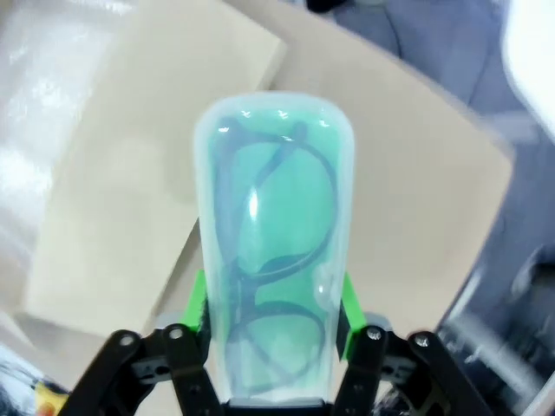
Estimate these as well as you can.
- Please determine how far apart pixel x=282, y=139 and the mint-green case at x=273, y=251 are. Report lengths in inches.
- I get 1.6 in.
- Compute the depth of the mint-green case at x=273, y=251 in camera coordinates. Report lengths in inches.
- Looks like 4.5 in.
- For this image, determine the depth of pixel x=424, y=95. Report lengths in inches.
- About 12.6 in from the camera.
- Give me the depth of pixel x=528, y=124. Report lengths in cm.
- The depth is 127.6 cm.
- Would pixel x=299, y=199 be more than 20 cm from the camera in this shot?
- no
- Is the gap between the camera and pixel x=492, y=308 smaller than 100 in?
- yes
